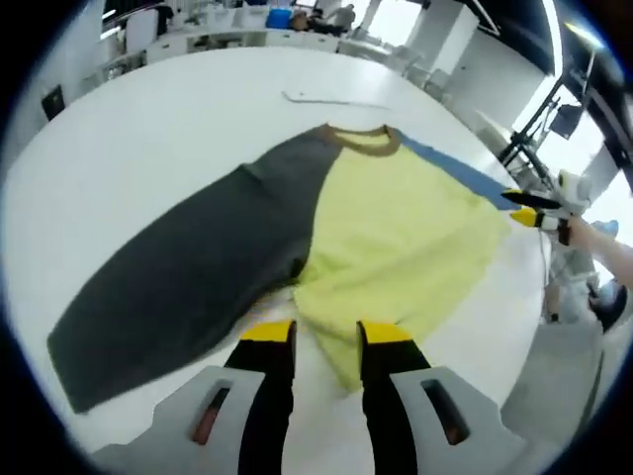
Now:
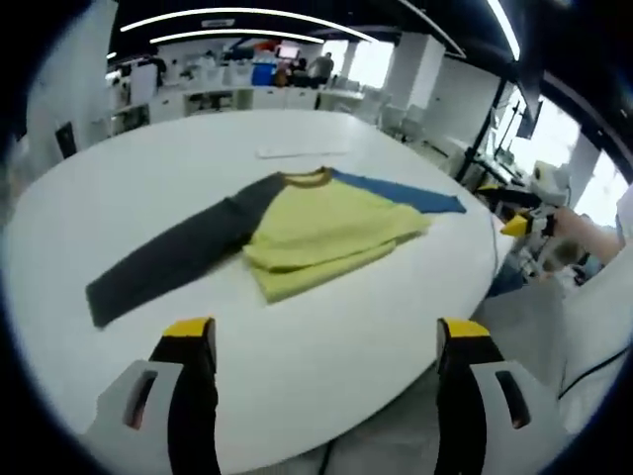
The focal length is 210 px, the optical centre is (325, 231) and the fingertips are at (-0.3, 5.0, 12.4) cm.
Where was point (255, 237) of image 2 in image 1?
[310, 264]
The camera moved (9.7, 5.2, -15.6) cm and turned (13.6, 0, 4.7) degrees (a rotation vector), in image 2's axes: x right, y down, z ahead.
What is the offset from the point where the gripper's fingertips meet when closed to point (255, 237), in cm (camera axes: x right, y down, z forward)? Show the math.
Same point in image 1: (310, 264)
Lens distortion: small
Corrected for the turn = (310, 264) rotated by (-13.6, 0, -4.7) degrees = (314, 319)
Disparity in y = 319 - 237 = 82 px
Pixels from centre = 319 - 231 = 88 px
Depth = (focal length * move down - pixels from centre * move ahead) / disparity = (210 * 5.2 - 88 * (-15.6)) / 82 = (1092 - (-1372.8)) / 82 = 2464.8 / 82 = 30.1 cm
Right of the camera ~ -10.3 cm
Down from the camera ~ 0.9 cm
From the fingertips = (right, down, depth) - fingertips = (-10.3, 0.9, 30.1) - (-0.3, 5.0, 12.4) = (-10.0, -4.1, 17.7) cm
Is that point where the fingertips would close? no
